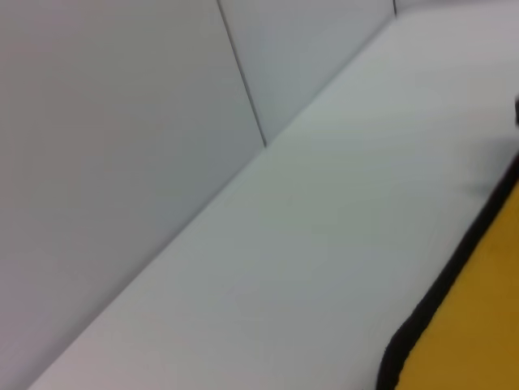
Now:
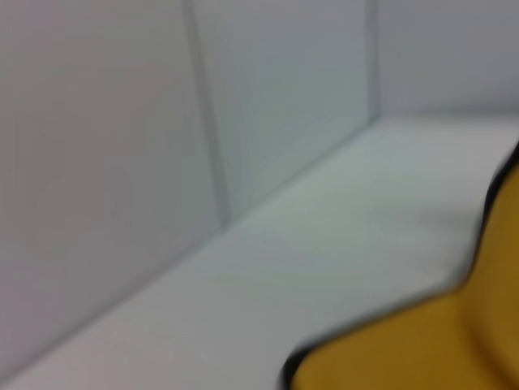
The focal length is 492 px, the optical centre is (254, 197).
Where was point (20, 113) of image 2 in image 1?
[23, 29]
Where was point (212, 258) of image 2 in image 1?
[256, 166]
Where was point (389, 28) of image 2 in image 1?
out of view
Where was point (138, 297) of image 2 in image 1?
[187, 218]
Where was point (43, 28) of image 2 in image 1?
out of view
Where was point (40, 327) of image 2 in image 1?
[97, 264]
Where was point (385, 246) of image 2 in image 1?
[447, 125]
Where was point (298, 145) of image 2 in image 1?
[327, 25]
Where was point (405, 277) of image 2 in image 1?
[478, 156]
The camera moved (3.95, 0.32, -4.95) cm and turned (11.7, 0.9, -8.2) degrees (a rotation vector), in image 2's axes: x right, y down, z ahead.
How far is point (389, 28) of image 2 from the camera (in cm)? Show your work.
Same point in image 1: out of view, so can't triangulate
Depth ≈ 80.6 cm
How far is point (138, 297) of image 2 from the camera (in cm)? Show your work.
Same point in image 1: (187, 218)
Lens distortion: small
Corrected for the turn = (187, 218) rotated by (-11.7, -0.9, 8.2) degrees = (167, 310)
Shift in x = 167 - 138 = 29 px
Pixels from centre = 167 - 254 = -87 px
Depth = (focal length × move right - pixels from centre × move ahead) / shift = (492 × 3.95 - (-87) × (-4.95)) / 29 = (1943.4 - 430.65) / 29 = 1512.75 / 29 = 52.2 cm
